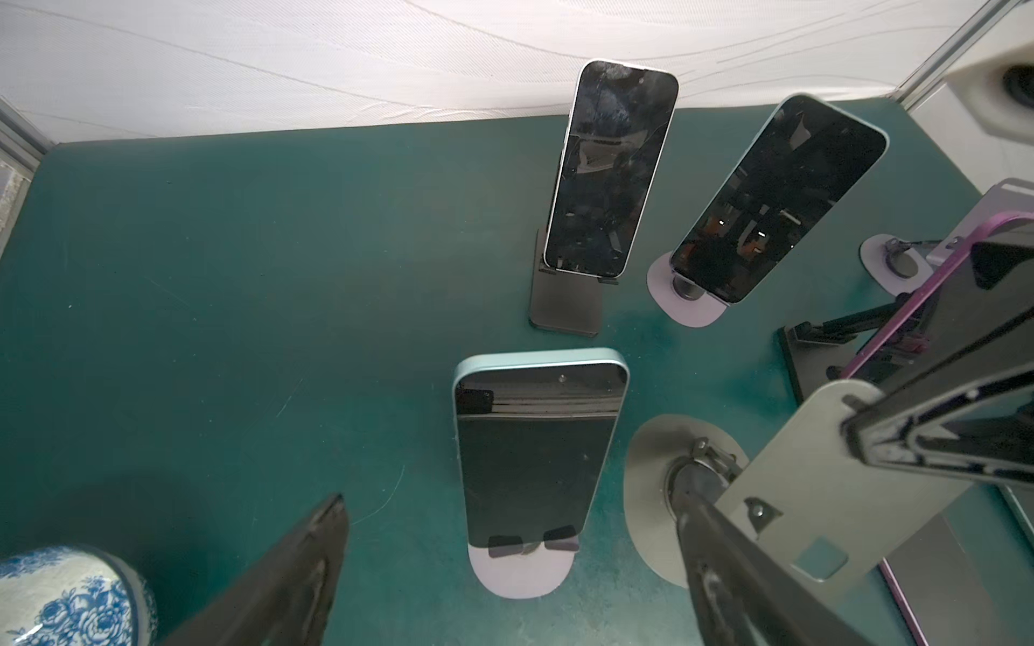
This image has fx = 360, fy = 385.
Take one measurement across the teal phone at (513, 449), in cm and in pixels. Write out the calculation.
True size ≈ 7.0 cm
Edge pixels: (458, 453), (609, 443)
Size in pixels = √((609 − 458)² + (453 − 443)²) = 151 px
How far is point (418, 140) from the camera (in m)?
0.447
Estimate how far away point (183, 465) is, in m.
0.280
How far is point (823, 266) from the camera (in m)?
0.418
